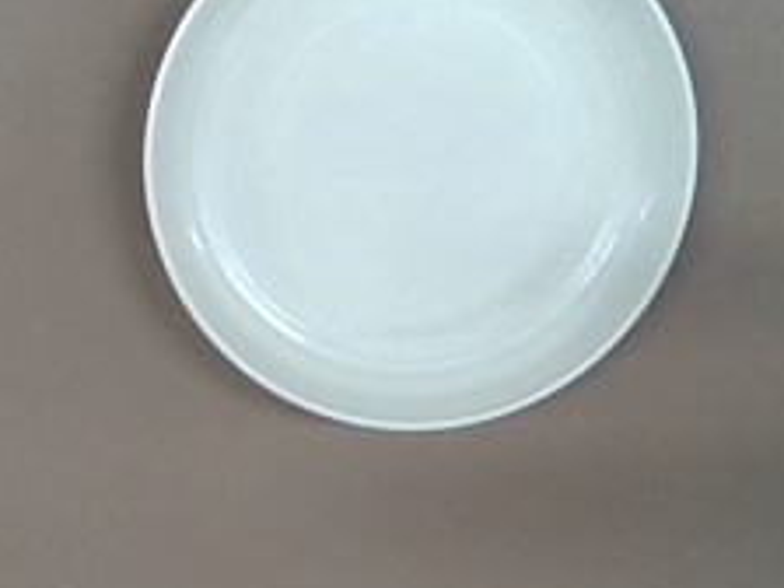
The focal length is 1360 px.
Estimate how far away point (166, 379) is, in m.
0.532
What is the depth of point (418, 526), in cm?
55.0
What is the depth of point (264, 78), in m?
0.493
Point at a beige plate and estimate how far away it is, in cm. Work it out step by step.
Location: (425, 155)
Edge pixels: (145, 154), (698, 154)
Size in pixels = 698 - 145 = 553 px
Actual size ~ 19.8 cm
Depth = focal length * actual size / size in pixels = 1360 * 19.8 / 553 = 48.7 cm
